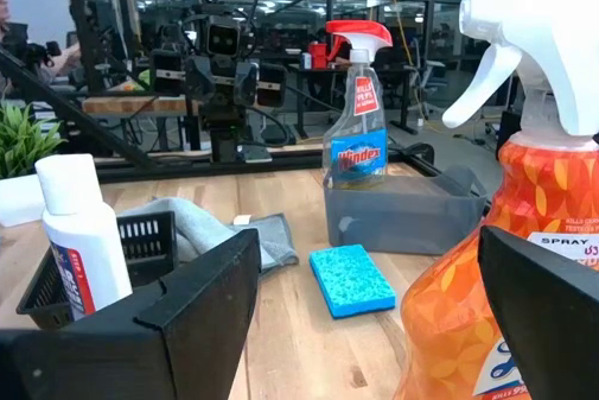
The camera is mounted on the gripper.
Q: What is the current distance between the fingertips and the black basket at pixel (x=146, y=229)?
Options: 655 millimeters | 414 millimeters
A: 414 millimeters
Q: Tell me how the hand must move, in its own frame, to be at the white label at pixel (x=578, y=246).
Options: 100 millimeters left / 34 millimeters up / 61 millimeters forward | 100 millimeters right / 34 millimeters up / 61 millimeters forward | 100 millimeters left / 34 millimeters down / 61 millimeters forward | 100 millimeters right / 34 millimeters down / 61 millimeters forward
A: 100 millimeters right / 34 millimeters down / 61 millimeters forward
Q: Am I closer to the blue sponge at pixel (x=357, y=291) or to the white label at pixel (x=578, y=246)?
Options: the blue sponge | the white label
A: the white label
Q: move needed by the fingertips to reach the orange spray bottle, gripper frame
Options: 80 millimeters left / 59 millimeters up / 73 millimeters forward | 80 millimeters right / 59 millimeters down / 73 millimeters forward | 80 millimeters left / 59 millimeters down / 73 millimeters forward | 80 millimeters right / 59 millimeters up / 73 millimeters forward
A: 80 millimeters right / 59 millimeters up / 73 millimeters forward
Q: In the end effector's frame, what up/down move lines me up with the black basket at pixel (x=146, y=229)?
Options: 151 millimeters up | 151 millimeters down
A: 151 millimeters down
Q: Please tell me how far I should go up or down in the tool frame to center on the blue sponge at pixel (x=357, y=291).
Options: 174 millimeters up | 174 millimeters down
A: 174 millimeters down
